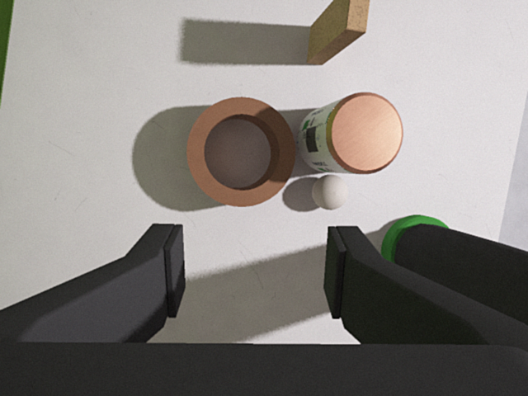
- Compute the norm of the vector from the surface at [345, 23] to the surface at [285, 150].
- Approx. 13.1 cm.
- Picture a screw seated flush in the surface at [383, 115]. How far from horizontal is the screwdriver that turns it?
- Approx. 90°.
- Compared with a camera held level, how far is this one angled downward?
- Approx. 79°.
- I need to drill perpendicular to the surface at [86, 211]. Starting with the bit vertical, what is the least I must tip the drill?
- Approx. 0°.
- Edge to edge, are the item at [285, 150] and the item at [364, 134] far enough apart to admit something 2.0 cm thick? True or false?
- False.
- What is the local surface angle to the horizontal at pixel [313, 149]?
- Approx. 90°.
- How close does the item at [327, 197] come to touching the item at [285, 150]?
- Approx. 3.5 cm.
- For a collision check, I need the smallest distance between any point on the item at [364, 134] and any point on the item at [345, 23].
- Approx. 4.7 cm.
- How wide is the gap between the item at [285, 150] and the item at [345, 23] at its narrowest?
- Approx. 7.3 cm.
